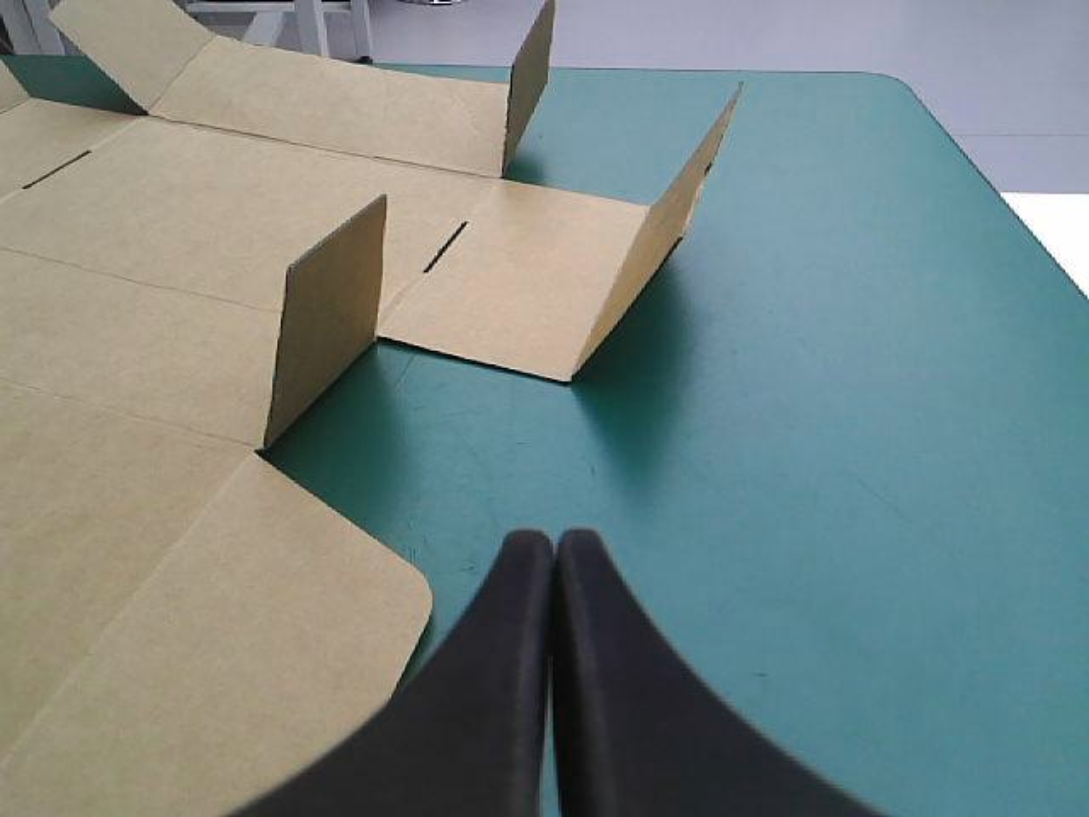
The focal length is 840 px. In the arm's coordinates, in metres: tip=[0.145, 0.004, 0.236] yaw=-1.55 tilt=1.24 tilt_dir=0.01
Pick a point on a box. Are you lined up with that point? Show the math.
Box: pixel (172, 373)
Spot straight below the gripper: below the image
Offset right in the image ≈ -0.172 m
Offset up in the image ≈ 0.231 m
Image right, in the arm's axes = (cos(yaw), sin(yaw)) = (cos(-1.55), sin(-1.55)) = (0.021, -1.000)
Image up, in the arm's axes = (-sin(yaw), cos(yaw)) = (1.000, 0.021)
Move = offset right × image right + offset up × image up = -0.172 × (0.021, -1.000) + 0.231 × (1.000, 0.021) = (0.227, 0.177) m
New position = tip + move = (0.145, 0.004) + (0.227, 0.177) = (0.372, 0.181) m
Distance to move = √(0.227² + 0.177²) = 0.288 m
Lined up (within 0.02 m)? 0.288 ≥ 0.02, so no
